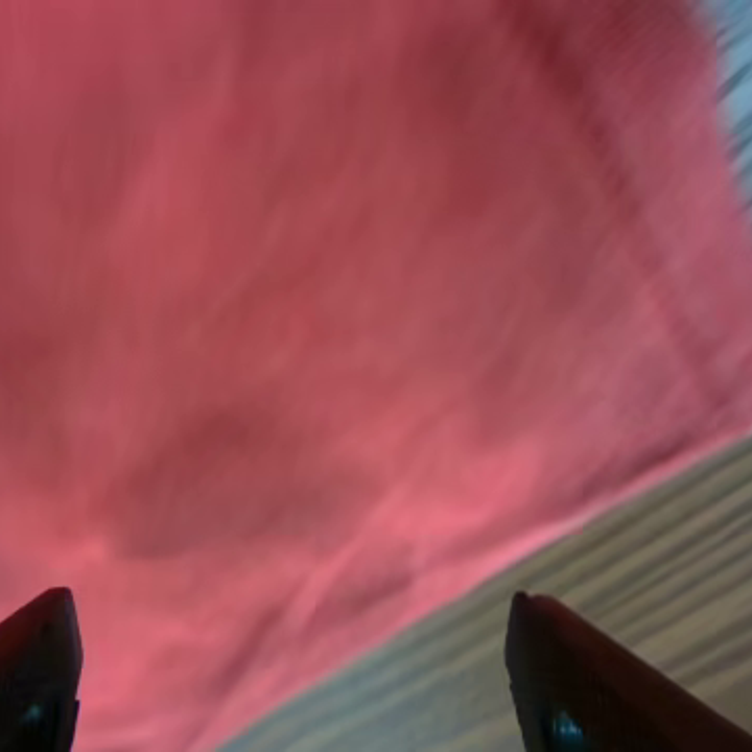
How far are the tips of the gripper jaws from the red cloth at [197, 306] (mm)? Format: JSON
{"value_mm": 46}
